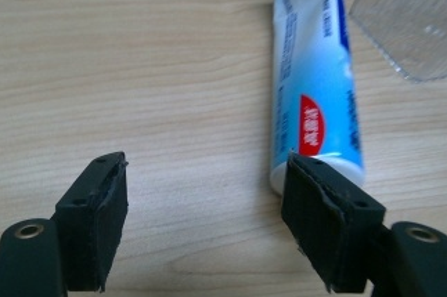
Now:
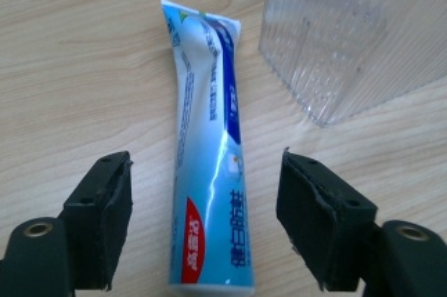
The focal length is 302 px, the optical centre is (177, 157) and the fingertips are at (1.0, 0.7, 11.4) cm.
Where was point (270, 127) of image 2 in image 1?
[360, 76]
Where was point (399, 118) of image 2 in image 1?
out of view
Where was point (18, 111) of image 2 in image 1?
[117, 30]
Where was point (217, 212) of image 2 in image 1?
[335, 102]
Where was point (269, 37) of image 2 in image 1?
[363, 5]
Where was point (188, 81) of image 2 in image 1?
[290, 20]
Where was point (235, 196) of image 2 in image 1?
[352, 96]
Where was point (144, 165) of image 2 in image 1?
[237, 88]
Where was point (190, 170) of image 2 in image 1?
[301, 75]
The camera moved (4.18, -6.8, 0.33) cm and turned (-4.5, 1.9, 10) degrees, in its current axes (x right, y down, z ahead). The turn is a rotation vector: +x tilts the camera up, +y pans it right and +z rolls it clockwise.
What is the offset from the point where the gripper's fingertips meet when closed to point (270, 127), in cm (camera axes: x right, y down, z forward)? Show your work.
Same point in image 1: (360, 76)
Lens distortion: small
Corrected for the turn = (360, 76) rotated by (4.5, -1.9, -10) degrees = (333, 22)
Shift in y = 22 − 127 = -105 px
Pixels from centre = 22 − 157 = -135 px
Depth = (focal length × move down − pixels from centre × move ahead) / shift = (302 × (-6.8) − (-135) × 0.33) / (-105) = (-2053.6 − (-44.55)) / (-105) = -2009.05 / (-105) = 19.1 cm
Right of the camera = (x − centre x) × depth / focal length = (270 − 177) × 19.1 / 302 = 5.9 cm
Down from the camera = (y − centre y) × depth / focal length = (127 − 157) × 19.1 / 302 = -1.9 cm
Offset = (right, down, depth) − fingertips = (5.9, -1.9, 19.1) − (1.0, 0.7, 11.4) = (4.9, -2.6, 7.7) cm
Between the fingers? no
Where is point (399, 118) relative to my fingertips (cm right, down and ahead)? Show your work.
Same point in image 1: out of view, so can't triangulate
Estimated depth ≈ 18.4 cm
Right of the camera ≈ 13.7 cm
Down from the camera ≈ -2.5 cm
Offset = (right, down, depth) − fingertips = (13.7, -2.5, 18.4) − (1.0, 0.7, 11.4) = (12.7, -3.2, 7.0) cm
Between the fingers? no
